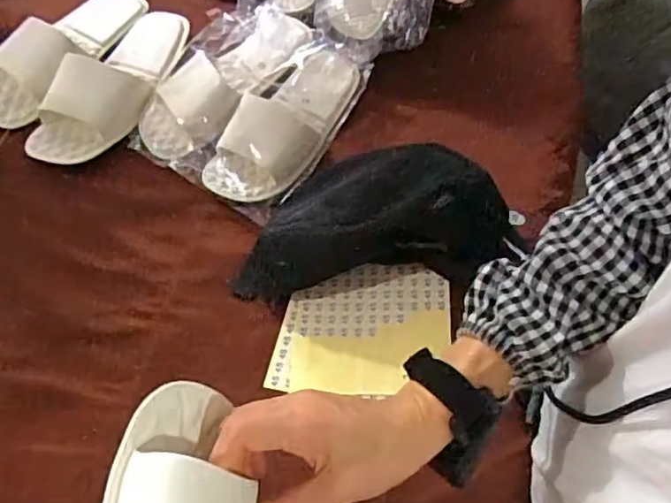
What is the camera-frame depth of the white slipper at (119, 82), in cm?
78.4
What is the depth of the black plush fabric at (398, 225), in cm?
65.9
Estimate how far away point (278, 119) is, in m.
0.719
